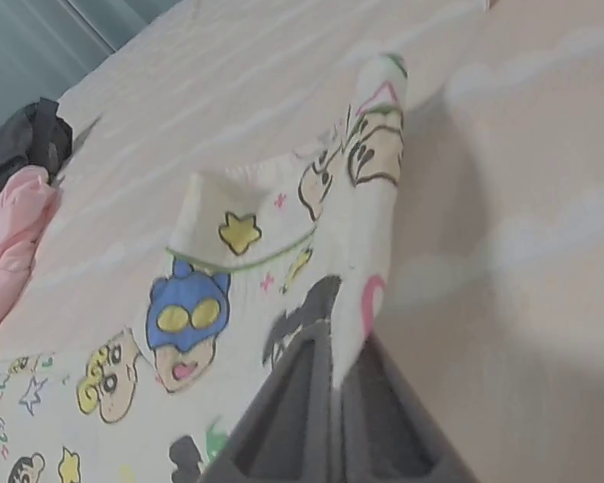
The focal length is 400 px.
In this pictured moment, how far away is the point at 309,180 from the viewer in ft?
0.56

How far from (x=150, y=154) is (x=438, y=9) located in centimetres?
27.6

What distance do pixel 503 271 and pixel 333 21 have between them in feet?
0.79

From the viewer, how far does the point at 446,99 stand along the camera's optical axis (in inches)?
6.19

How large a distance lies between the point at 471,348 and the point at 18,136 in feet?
2.13

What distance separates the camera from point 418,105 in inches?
6.56

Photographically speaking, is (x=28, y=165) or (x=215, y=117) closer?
(x=215, y=117)

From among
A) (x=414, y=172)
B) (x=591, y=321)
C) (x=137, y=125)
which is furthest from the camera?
(x=137, y=125)

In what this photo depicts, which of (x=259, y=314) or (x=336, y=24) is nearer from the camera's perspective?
(x=259, y=314)

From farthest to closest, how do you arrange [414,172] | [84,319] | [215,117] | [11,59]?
[11,59], [215,117], [84,319], [414,172]

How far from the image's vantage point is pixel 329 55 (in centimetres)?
24.4

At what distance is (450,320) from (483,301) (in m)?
0.01

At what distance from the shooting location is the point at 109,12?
129.4 centimetres

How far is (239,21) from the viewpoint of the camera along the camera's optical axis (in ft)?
1.44

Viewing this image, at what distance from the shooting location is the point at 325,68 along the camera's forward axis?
235 millimetres

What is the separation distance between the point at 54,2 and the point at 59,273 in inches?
61.21

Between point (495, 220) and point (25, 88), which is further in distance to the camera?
point (25, 88)

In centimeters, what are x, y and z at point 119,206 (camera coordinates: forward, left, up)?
(32.2, 15.4, 2.3)

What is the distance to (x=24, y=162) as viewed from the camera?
50.9 cm

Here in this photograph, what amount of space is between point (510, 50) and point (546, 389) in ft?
0.45

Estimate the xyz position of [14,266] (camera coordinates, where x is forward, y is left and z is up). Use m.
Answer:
(0.375, 0.297, -0.042)

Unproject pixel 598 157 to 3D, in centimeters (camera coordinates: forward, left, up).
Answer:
(10.7, -9.5, 2.1)

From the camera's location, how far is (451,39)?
0.17m
